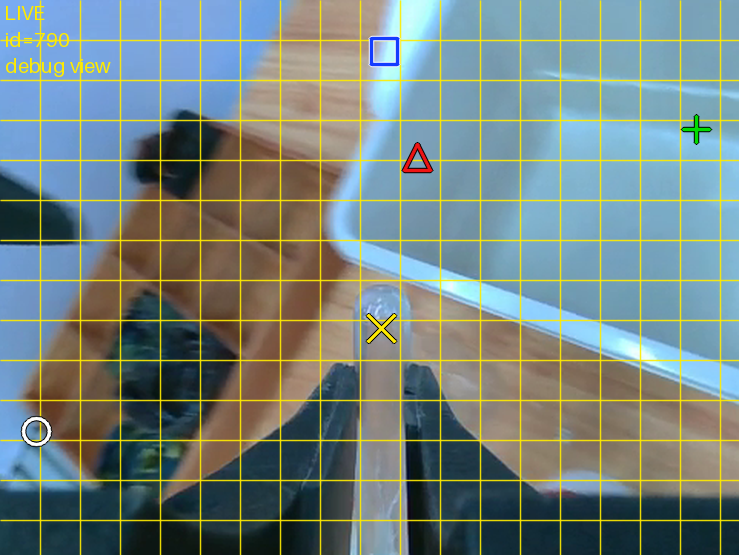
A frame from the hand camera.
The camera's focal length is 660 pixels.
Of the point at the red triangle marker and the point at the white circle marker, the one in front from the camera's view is the point at the red triangle marker.
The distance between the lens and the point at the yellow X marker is 146 millimeters.
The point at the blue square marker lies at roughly 635 millimeters from the camera.
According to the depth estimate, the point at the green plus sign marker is 442 millimeters from the camera.
